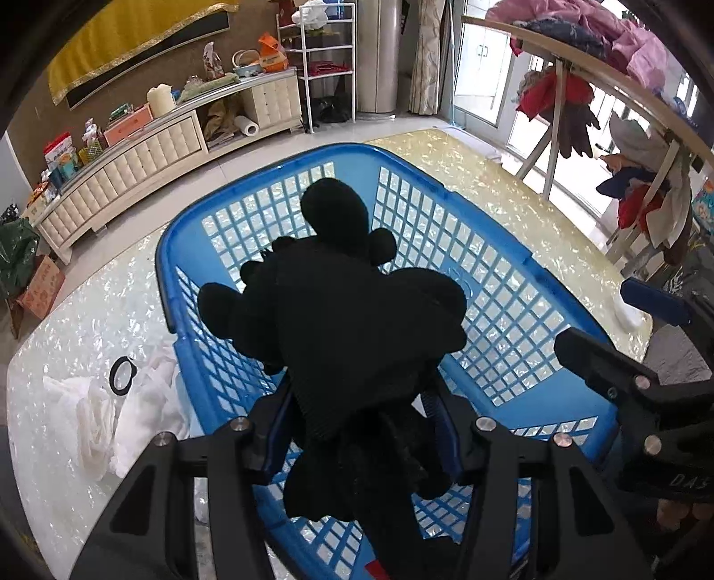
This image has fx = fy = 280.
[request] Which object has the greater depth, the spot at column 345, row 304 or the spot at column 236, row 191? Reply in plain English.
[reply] Of the spot at column 345, row 304 and the spot at column 236, row 191, the one sitting further away is the spot at column 236, row 191.
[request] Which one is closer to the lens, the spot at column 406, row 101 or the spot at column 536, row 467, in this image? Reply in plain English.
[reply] Of the spot at column 406, row 101 and the spot at column 536, row 467, the camera is closer to the spot at column 536, row 467.
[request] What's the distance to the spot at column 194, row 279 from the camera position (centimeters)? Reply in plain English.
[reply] In this image, the depth of the spot at column 194, row 279 is roughly 15.7 cm.
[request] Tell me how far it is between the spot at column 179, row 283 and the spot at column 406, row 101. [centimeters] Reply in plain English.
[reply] The actual distance between the spot at column 179, row 283 and the spot at column 406, row 101 is close to 202.8 cm.
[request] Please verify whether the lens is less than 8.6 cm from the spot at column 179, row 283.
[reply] no
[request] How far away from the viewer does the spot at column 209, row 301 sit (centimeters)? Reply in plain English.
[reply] From the viewpoint of this photo, the spot at column 209, row 301 is 11.0 cm away.
